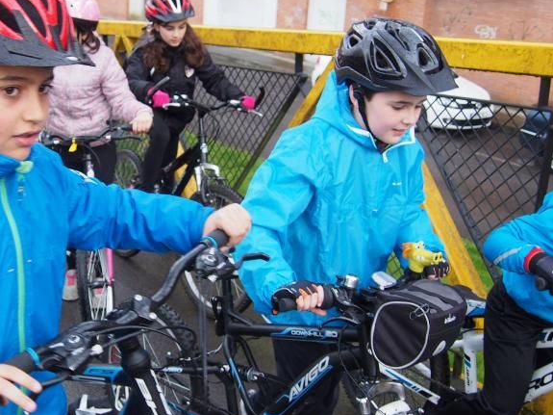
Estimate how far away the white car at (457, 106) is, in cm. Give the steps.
Endpoints: (423, 105), (493, 105)
Actual size ≈ 34.8 cm
Size in pixels = 493 - 423 = 70 px
Focal length ≈ 740 px
Distance from the camera = focal length × actual size / size in pixels = 740 × 34.8 / 70 = 367.9 cm
